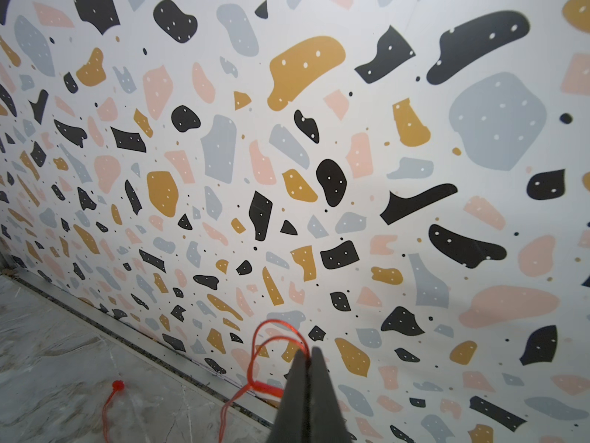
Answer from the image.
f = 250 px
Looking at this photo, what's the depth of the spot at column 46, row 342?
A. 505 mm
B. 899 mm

A

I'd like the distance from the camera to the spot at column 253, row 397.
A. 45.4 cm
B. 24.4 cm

A

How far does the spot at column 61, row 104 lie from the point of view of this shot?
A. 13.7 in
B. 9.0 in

A

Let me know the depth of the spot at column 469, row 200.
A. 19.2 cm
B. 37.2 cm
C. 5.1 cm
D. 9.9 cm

A

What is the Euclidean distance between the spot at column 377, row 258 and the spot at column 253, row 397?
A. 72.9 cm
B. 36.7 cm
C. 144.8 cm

B

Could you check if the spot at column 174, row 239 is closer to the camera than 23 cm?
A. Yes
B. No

B

